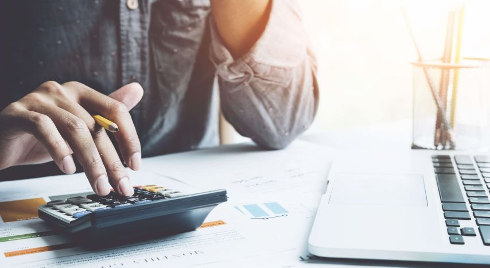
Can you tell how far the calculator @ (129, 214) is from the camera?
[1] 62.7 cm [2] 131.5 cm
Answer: [1]
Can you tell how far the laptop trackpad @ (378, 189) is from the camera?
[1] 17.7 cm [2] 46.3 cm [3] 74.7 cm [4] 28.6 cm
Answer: [3]
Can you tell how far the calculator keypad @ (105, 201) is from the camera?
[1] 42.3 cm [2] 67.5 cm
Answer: [2]
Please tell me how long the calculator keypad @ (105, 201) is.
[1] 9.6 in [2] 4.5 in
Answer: [2]
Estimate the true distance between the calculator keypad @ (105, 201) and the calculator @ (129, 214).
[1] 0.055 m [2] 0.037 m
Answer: [1]
